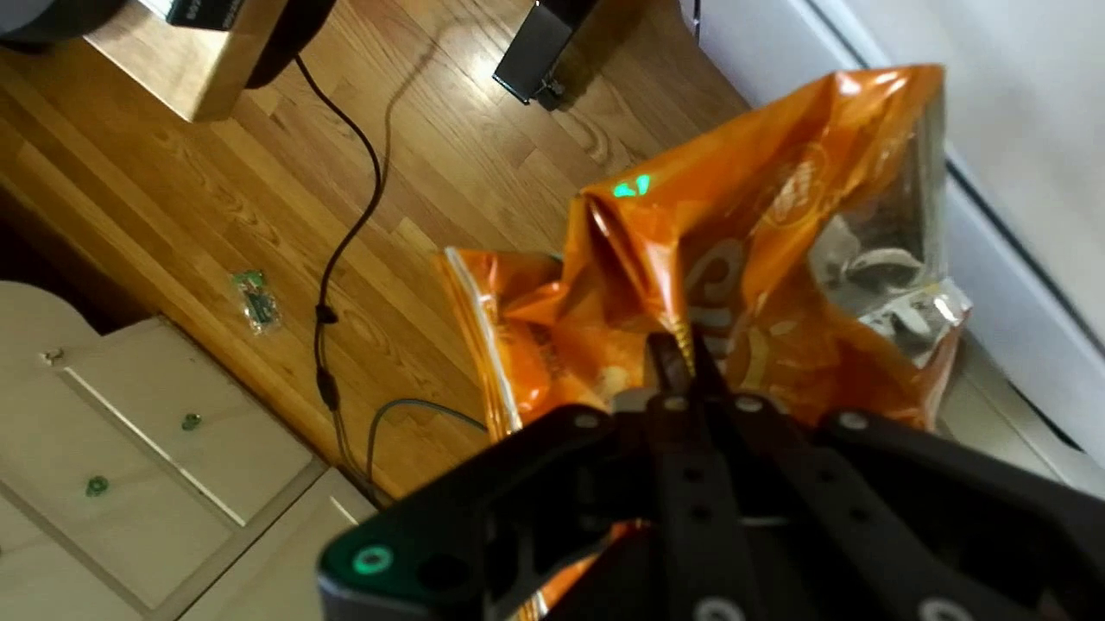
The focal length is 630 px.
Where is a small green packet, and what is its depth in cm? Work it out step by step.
Pixel: (259, 303)
Edge pixels: (246, 271), (268, 330)
Apparent span = sqrt((268 - 246)^2 + (330 - 271)^2) = 63 px
Real span: about 14.0 cm
Depth = focal length * real span / apparent span = 630 * 14.0 / 63 = 140.0 cm
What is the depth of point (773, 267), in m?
0.148
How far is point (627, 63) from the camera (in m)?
1.069
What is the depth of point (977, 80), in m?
0.167
